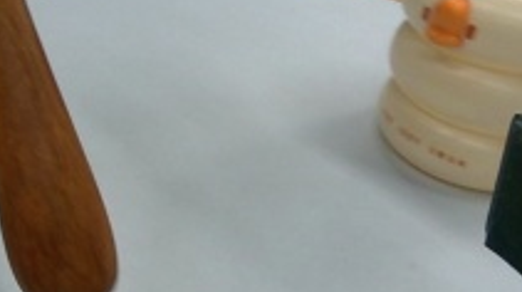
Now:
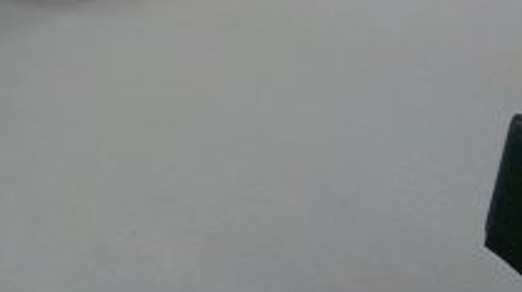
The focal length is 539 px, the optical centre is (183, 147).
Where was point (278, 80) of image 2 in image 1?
out of view
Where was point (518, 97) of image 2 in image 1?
out of view
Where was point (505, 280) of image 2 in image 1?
out of view
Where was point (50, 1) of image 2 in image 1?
[433, 203]
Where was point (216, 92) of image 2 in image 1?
out of view
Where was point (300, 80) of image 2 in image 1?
out of view
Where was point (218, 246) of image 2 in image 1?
out of view
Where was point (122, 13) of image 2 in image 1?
out of view
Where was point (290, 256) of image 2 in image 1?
out of view
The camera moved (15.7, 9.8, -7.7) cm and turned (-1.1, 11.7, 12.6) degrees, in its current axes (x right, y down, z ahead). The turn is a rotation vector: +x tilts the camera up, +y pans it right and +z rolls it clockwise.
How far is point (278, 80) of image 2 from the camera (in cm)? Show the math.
Same point in image 1: out of view, so can't triangulate
Estimated depth ~ 26.0 cm
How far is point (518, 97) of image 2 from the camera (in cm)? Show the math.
Same point in image 1: out of view, so can't triangulate
Estimated depth ~ 23.4 cm
